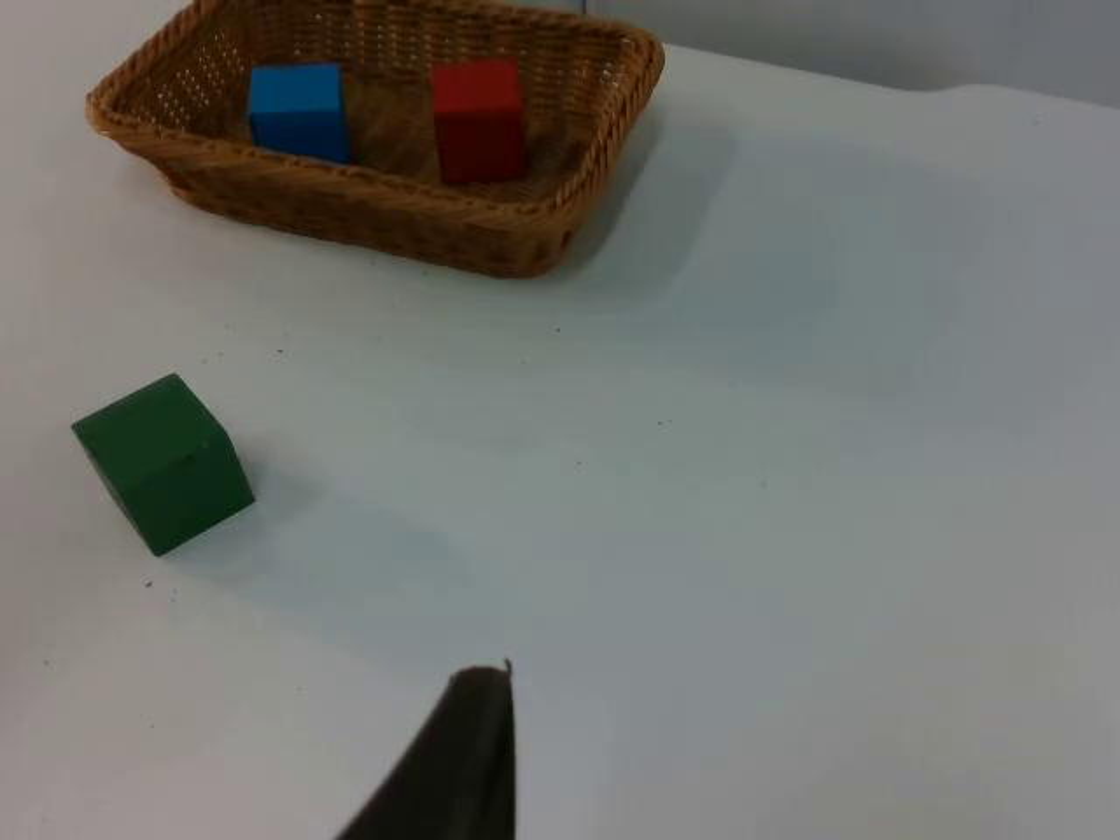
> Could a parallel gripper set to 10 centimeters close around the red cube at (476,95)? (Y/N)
Y
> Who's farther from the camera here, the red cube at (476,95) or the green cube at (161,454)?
the red cube
